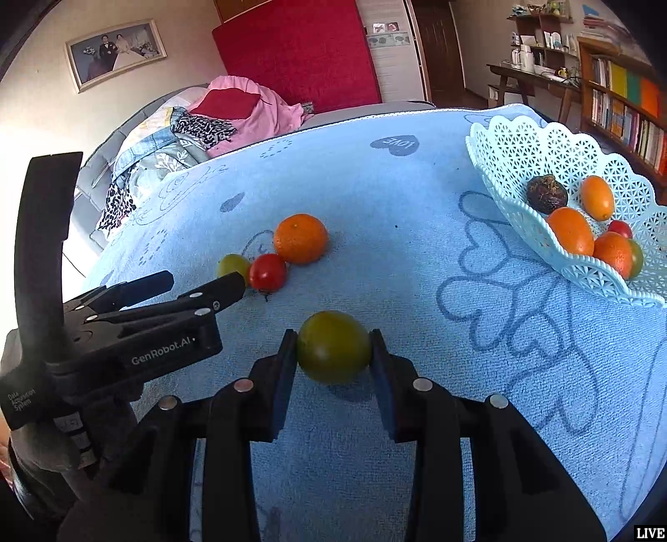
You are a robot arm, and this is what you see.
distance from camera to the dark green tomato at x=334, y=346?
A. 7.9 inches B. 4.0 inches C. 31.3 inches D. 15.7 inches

B

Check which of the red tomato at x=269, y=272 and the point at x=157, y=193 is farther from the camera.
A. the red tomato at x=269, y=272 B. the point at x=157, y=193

B

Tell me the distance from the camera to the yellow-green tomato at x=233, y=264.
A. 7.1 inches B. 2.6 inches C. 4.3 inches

A

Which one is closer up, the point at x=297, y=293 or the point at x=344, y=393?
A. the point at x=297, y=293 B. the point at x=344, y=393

B

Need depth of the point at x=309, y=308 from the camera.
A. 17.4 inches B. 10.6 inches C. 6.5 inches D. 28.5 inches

C

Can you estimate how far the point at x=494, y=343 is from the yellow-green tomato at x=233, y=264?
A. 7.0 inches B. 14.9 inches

A

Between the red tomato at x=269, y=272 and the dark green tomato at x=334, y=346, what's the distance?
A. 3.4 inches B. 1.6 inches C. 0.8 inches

A

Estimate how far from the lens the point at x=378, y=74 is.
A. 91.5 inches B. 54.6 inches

A

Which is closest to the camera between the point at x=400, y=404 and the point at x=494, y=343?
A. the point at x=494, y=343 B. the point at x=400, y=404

B

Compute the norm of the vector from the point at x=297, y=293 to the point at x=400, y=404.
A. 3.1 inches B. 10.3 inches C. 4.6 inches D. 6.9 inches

C

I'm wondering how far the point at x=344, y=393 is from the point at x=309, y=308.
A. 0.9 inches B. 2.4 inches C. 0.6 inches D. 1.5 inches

B

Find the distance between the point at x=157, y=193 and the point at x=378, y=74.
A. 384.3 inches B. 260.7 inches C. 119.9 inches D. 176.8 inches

C

